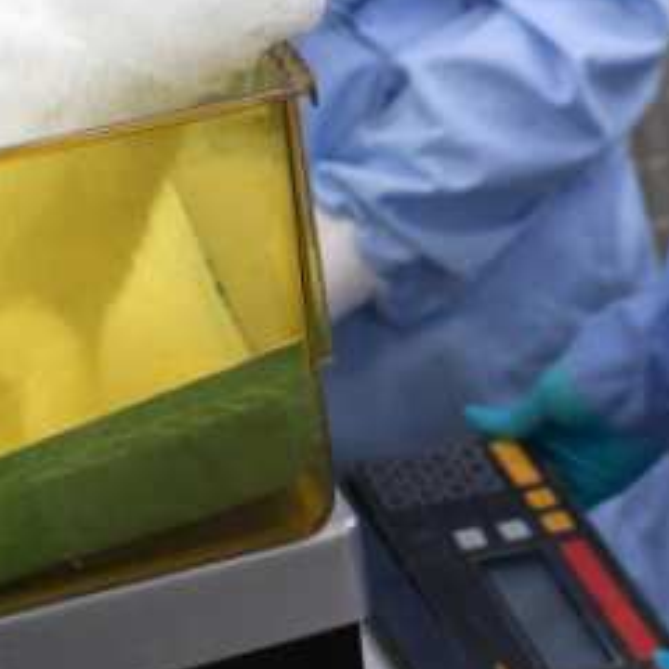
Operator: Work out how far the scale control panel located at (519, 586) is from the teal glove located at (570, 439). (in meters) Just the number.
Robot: 0.25
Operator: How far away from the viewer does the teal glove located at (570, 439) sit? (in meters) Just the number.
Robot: 2.13
